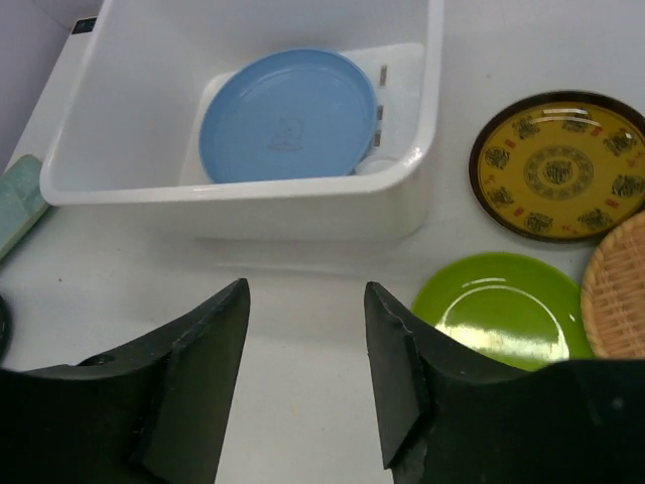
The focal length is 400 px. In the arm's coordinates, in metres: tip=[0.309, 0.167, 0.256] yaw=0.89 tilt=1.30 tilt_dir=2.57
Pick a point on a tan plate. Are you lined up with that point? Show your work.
Tan plate: pixel (615, 276)
Going straight down, the gripper lands at: (409, 361)
Offset right in the picture ~ 0.166 m
Offset up in the picture ~ 0.054 m
Picture right, in the arm's axes = (cos(yaw), sin(yaw)) = (cos(0.89), sin(0.89)) = (0.629, 0.777)
Picture up, in the arm's axes = (-sin(yaw), cos(yaw)) = (-0.777, 0.629)
Move = offset right * picture right + offset up * picture up = 0.166 * (0.629, 0.777) + 0.054 * (-0.777, 0.629) = (0.062, 0.163) m
Goal = tip + move = (0.309, 0.167) + (0.062, 0.163) = (0.371, 0.330) m
Distance to move = sqrt(0.062**2 + 0.163**2) = 0.174 m
Lined up (within 0.02 m)? 0.174 >= 0.02, so no
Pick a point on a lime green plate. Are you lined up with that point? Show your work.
Lime green plate: pixel (509, 307)
Going straight down, the gripper lands at: (409, 361)
Offset right in the picture ~ 0.089 m
Offset up in the picture ~ 0.040 m
Picture right, in the arm's axes = (cos(yaw), sin(yaw)) = (cos(0.89), sin(0.89)) = (0.629, 0.777)
Picture up, in the arm's axes = (-sin(yaw), cos(yaw)) = (-0.777, 0.629)
Move = offset right * picture right + offset up * picture up = 0.089 * (0.629, 0.777) + 0.040 * (-0.777, 0.629) = (0.025, 0.094) m
Goal = tip + move = (0.309, 0.167) + (0.025, 0.094) = (0.334, 0.261) m
Distance to move = sqrt(0.025**2 + 0.094**2) = 0.097 m
Lined up (within 0.02 m)? 0.097 >= 0.02, so no
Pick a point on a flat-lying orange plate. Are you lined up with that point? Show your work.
Flat-lying orange plate: pixel (558, 160)
Going straight down, the gripper lands at: (409, 361)
Offset right in the picture ~ 0.152 m
Offset up in the picture ~ 0.170 m
Picture right, in the arm's axes = (cos(yaw), sin(yaw)) = (cos(0.89), sin(0.89)) = (0.629, 0.777)
Picture up, in the arm's axes = (-sin(yaw), cos(yaw)) = (-0.777, 0.629)
Move = offset right * picture right + offset up * picture up = 0.152 * (0.629, 0.777) + 0.170 * (-0.777, 0.629) = (-0.036, 0.225) m
Goal = tip + move = (0.309, 0.167) + (-0.036, 0.225) = (0.273, 0.392) m
Distance to move = sqrt((-0.036)**2 + 0.225**2) = 0.228 m
Lined up (within 0.02 m)? 0.228 >= 0.02, so no
